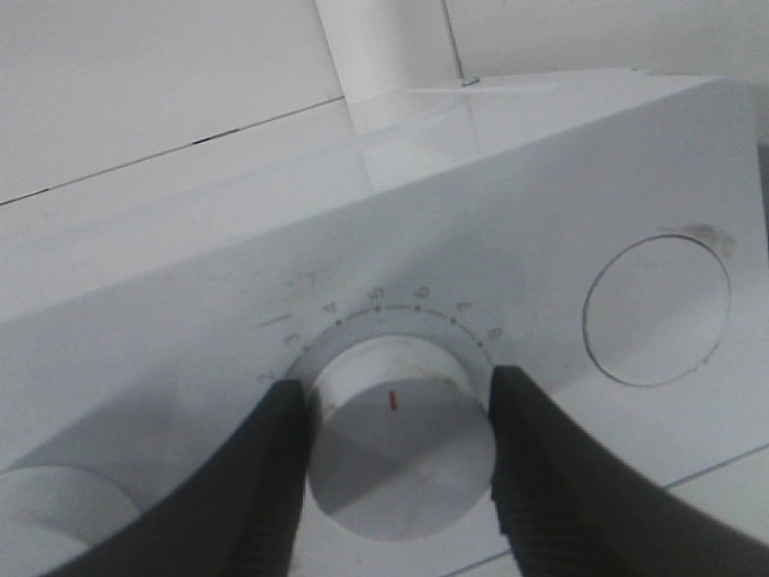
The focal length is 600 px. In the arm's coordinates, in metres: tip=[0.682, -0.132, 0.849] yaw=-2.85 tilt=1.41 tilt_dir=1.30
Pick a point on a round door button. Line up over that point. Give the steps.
Round door button: at (659, 310)
Going straight down, the gripper lands at: (385, 421)
Gap right in the picture ≈ -0.005 m, after correcting for the viewing angle (in raw pixels, the point is right of the landing spot)
Gap up in the picture ≈ -0.008 m, after correcting for the viewing angle (in raw pixels, the point is above the landing spot)
Picture right, in the arm's axes = (cos(yaw), sin(yaw)) = (cos(-2.85), sin(-2.85)) = (-0.958, -0.287)
Picture up, in the arm's axes = (-sin(yaw), cos(yaw)) = (0.287, -0.958)
Move = gap right * picture right + gap up * picture up = -0.005 * (-0.958, -0.287) + (-0.008) * (0.287, -0.958) = (0.002, 0.009) m
New position = tip + move = (0.682, -0.132) + (0.002, 0.009) = (0.684, -0.123) m
Length of the move = sqrt(0.002^2 + 0.009^2) = 0.009 m
Lined up to begin with (within 0.02 m)? 0.009 < 0.02, so yes
